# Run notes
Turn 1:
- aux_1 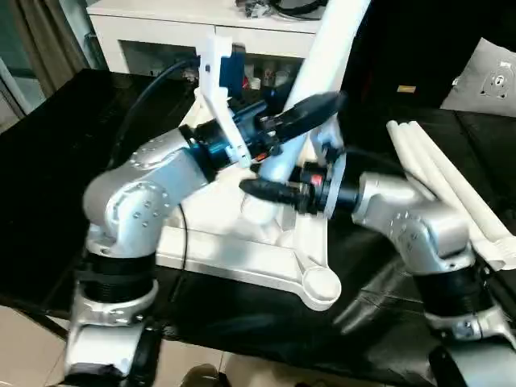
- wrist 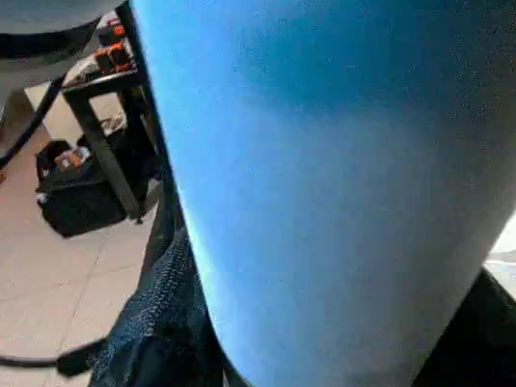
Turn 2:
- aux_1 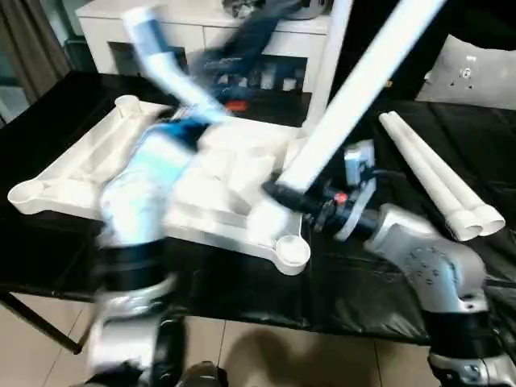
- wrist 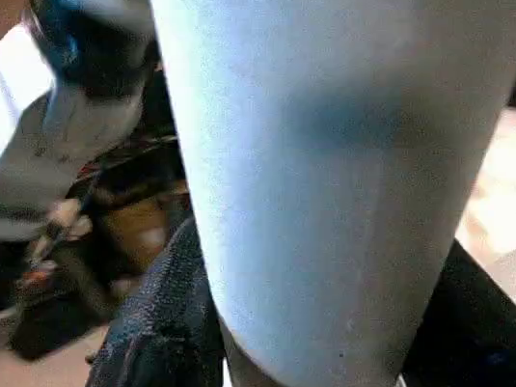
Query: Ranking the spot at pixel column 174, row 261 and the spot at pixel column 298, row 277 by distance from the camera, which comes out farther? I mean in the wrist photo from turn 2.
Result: Of the two, the spot at pixel column 174, row 261 and the spot at pixel column 298, row 277, the farther is the spot at pixel column 174, row 261.
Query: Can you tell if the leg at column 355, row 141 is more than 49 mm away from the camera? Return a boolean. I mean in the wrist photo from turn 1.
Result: false
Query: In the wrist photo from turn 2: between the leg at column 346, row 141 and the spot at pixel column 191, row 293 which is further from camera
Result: From the camera's viewpoint, the farther of the leg at column 346, row 141 and the spot at pixel column 191, row 293 is the spot at pixel column 191, row 293.
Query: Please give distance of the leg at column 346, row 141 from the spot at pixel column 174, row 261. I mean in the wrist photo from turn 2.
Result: The actual distance between the leg at column 346, row 141 and the spot at pixel column 174, row 261 is close to 52 mm.
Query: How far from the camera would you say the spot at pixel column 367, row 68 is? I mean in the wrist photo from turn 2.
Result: From the look of it, the spot at pixel column 367, row 68 is 38 mm from the camera.
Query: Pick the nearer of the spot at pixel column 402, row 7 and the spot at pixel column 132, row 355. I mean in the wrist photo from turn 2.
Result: Between the spot at pixel column 402, row 7 and the spot at pixel column 132, row 355, the one more in the foreground is the spot at pixel column 402, row 7.
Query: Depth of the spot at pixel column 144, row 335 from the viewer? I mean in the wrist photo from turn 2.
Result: In camera coordinates, the spot at pixel column 144, row 335 has a depth of 67 mm.
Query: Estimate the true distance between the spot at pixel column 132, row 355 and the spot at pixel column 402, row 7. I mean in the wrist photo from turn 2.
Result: As the crow flies, the spot at pixel column 132, row 355 to the spot at pixel column 402, row 7 is 64 mm.
